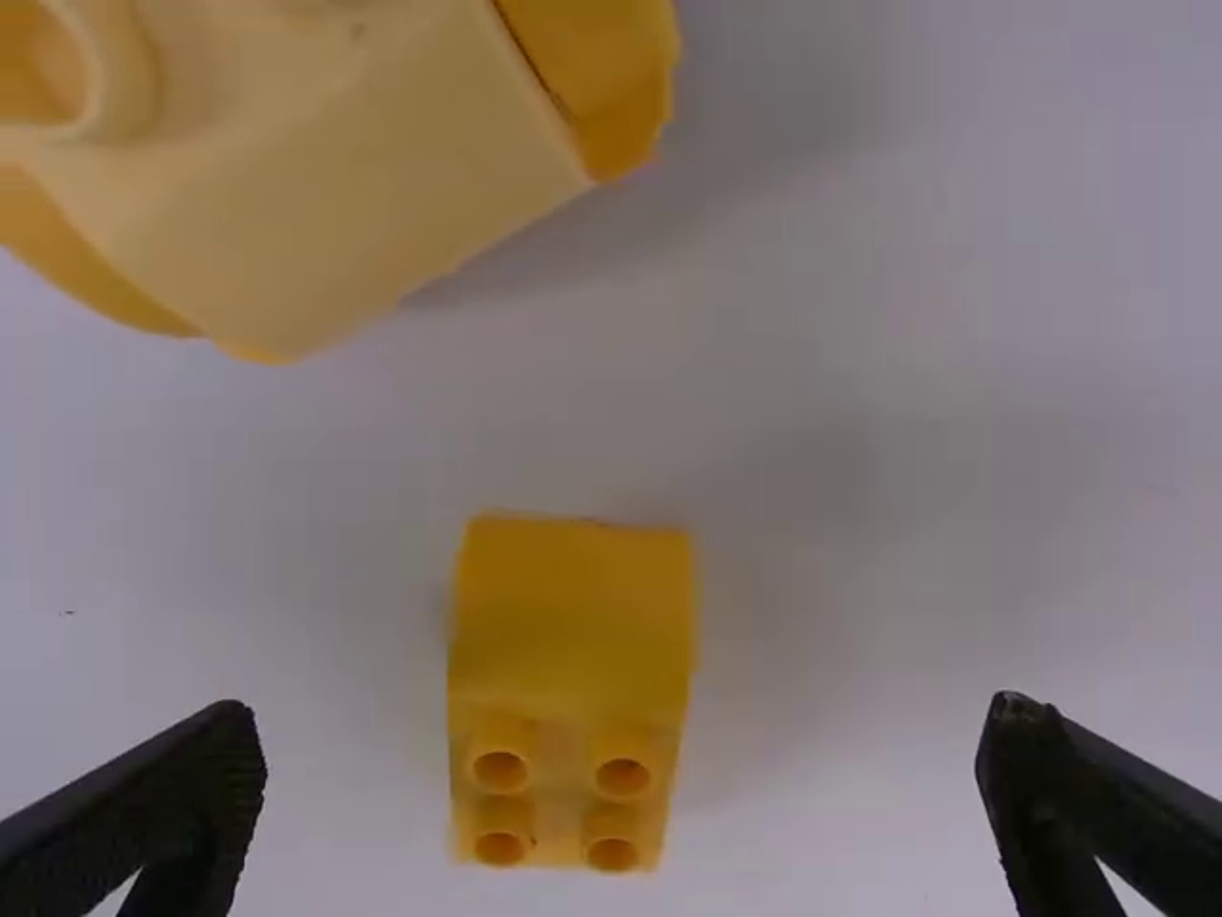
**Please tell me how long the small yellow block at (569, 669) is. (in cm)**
approximately 4.8 centimetres

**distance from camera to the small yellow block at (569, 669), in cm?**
approximately 9.1 centimetres

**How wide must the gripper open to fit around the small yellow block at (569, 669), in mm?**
approximately 29 millimetres

